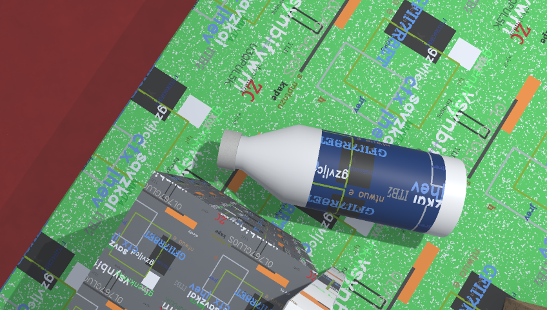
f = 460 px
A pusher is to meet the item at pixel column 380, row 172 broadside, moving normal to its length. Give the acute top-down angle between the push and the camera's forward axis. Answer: roughly 12 degrees
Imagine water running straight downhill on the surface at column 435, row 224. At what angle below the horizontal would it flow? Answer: roughly 48 degrees
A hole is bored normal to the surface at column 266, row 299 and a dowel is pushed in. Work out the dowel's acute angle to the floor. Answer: roughly 90 degrees
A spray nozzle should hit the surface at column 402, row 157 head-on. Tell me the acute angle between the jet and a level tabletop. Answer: roughly 51 degrees
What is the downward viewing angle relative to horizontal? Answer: roughly 85 degrees
